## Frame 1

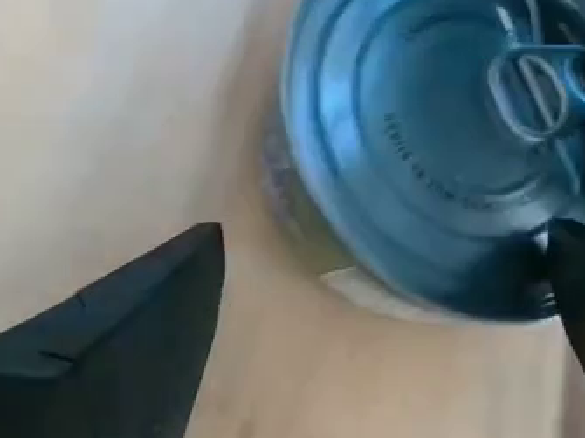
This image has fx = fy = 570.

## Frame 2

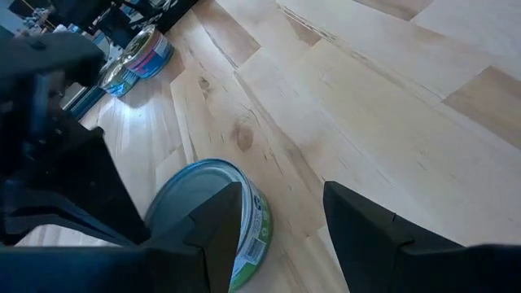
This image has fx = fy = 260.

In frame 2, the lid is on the left.
